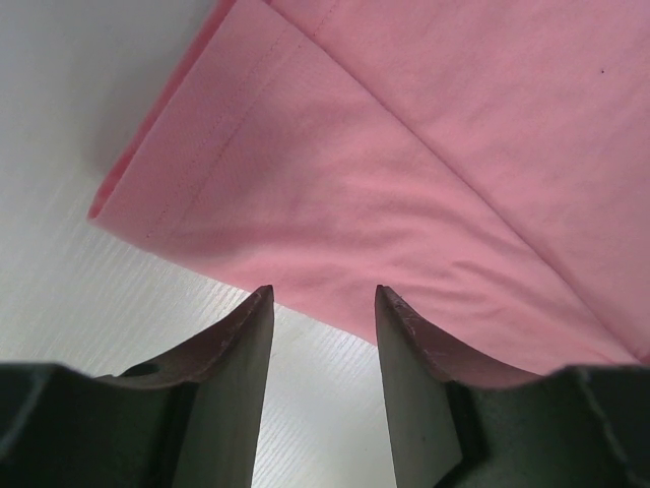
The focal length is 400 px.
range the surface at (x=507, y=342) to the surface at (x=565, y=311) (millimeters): 45
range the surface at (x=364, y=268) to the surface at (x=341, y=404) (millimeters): 96
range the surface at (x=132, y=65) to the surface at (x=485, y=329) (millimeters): 233
